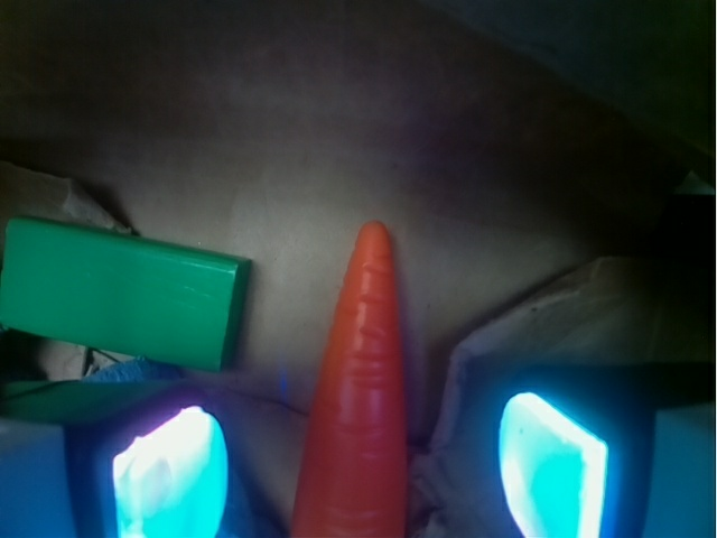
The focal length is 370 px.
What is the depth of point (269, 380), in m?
0.107
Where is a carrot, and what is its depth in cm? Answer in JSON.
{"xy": [352, 476], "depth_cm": 8.3}
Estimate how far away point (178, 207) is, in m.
0.107
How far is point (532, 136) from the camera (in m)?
0.101
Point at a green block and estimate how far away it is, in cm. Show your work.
Location: (87, 286)
Opposite edges: (108, 349), (131, 237)
Size in pixels = sqrt((131 - 108)^2 + (349 - 237)^2) = 114 px
Actual size ≈ 3.1 cm
Depth = focal length * actual size / size in pixels = 370 * 3.1 / 114 = 10.1 cm
